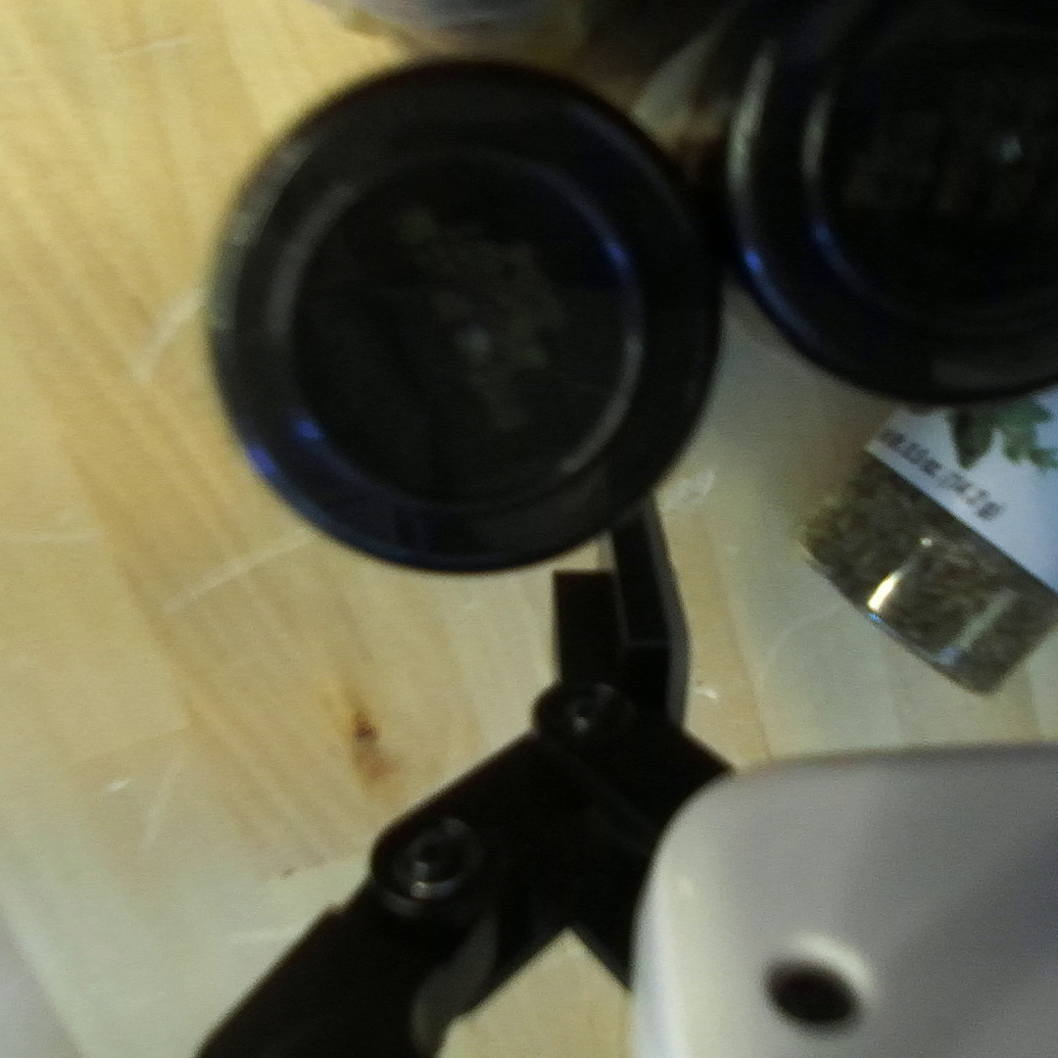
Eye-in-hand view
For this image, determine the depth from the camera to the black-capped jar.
Close to 87mm.
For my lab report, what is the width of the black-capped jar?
About 43mm across.
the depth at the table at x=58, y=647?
Roughly 212mm.
